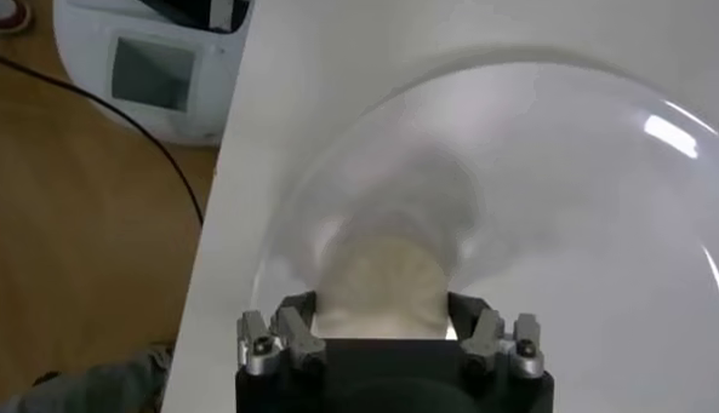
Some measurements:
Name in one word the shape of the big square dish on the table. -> Round
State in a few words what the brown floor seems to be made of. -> Wood or wood-look laminate
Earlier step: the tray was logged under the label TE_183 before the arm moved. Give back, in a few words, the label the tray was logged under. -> TE_183
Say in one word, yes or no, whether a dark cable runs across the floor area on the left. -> Yes
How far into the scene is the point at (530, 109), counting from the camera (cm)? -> about 23.5cm
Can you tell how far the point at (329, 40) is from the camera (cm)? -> about 25.9cm
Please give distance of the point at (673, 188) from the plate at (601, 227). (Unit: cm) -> about 4.6cm
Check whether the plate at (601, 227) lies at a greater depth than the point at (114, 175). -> no
